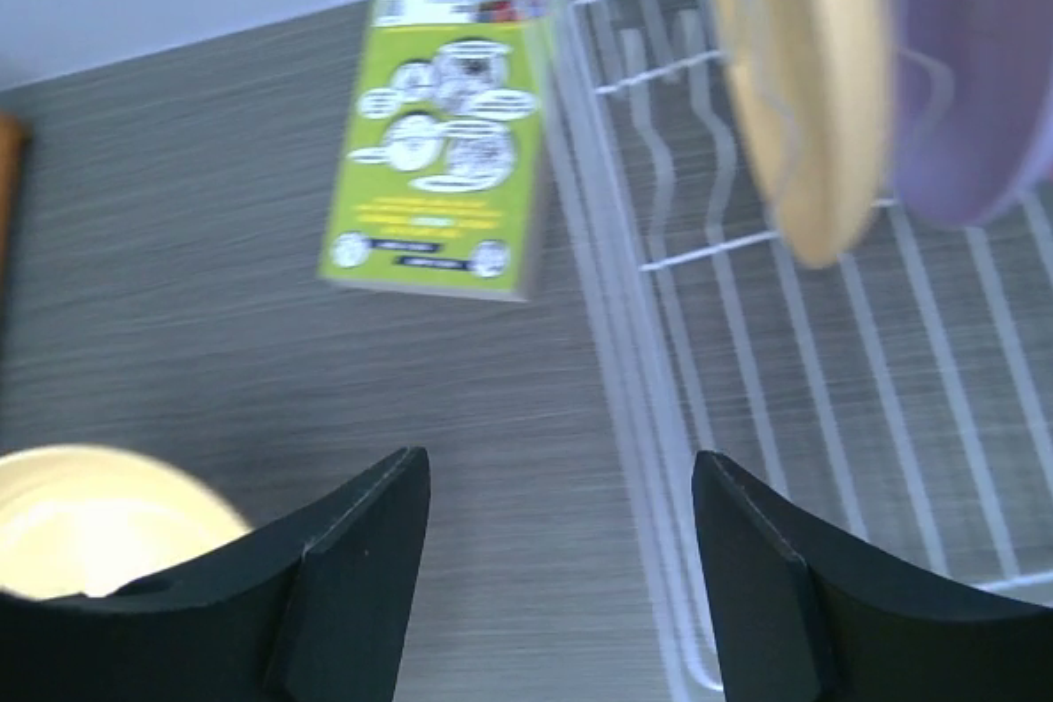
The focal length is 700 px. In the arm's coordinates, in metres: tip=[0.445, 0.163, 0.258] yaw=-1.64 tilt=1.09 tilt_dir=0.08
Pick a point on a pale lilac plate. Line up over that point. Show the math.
Pale lilac plate: pixel (1021, 29)
Where the gripper would land: (677, 499)
Offset right in the picture ~ 0.135 m
Offset up in the picture ~ 0.154 m
Picture right, in the arm's axes = (cos(yaw), sin(yaw)) = (cos(-1.64), sin(-1.64)) = (-0.069, -0.998)
Picture up, in the arm's axes = (-sin(yaw), cos(yaw)) = (0.998, -0.069)
Move = offset right * picture right + offset up * picture up = 0.135 * (-0.069, -0.998) + 0.154 * (0.998, -0.069) = (0.144, -0.145) m
Goal = tip + move = (0.445, 0.163) + (0.144, -0.145) = (0.589, 0.018) m
Length of the move = sqrt(0.144**2 + (-0.145)**2) = 0.204 m
Lined up before the move (within 0.02 m)? 0.204 >= 0.02, so no
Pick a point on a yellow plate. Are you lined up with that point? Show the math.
Yellow plate: pixel (96, 518)
Where the gripper would land: (677, 499)
Offset right in the picture ~ -0.268 m
Offset up in the picture ~ -0.014 m
Picture right, in the arm's axes = (cos(yaw), sin(yaw)) = (cos(-1.64), sin(-1.64)) = (-0.069, -0.998)
Picture up, in the arm's axes = (-sin(yaw), cos(yaw)) = (0.998, -0.069)
Move = offset right * picture right + offset up * picture up = -0.268 * (-0.069, -0.998) + (-0.014) * (0.998, -0.069) = (0.005, 0.268) m
Goal = tip + move = (0.445, 0.163) + (0.005, 0.268) = (0.450, 0.431) m
Length of the move = sqrt(0.005**2 + 0.268**2) = 0.268 m
Lined up (within 0.02 m)? 0.268 >= 0.02, so no
